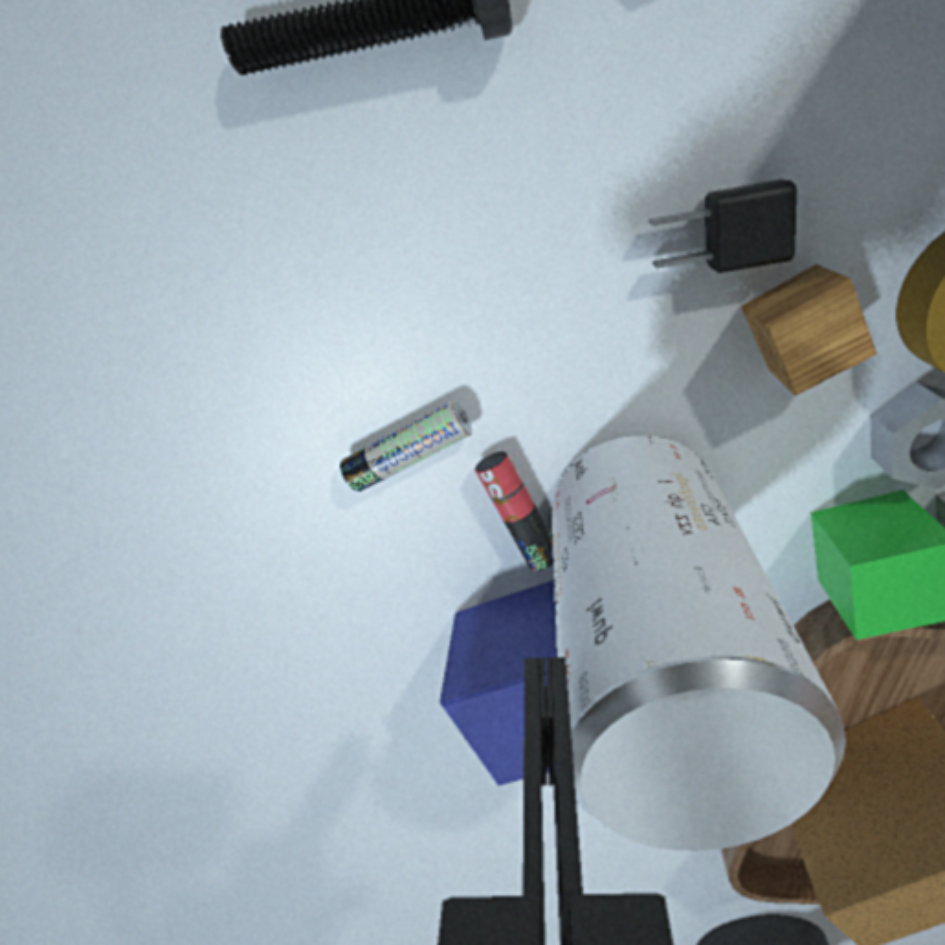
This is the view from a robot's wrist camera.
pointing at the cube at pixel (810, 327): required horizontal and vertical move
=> 8.3 centimeters right and 5.8 centimeters up.
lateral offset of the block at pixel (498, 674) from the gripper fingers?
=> 1.6 centimeters left or so.
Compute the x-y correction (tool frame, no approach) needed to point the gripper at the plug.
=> Translate 6.1 centimeters right and 8.6 centimeters up.
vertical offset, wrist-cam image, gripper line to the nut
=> Jog 0.8 centimeters up.
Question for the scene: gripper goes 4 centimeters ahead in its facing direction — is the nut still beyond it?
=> Yes
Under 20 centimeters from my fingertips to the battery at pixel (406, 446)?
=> Yes
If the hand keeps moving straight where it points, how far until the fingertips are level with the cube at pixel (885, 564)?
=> 7.8 centimeters forward.
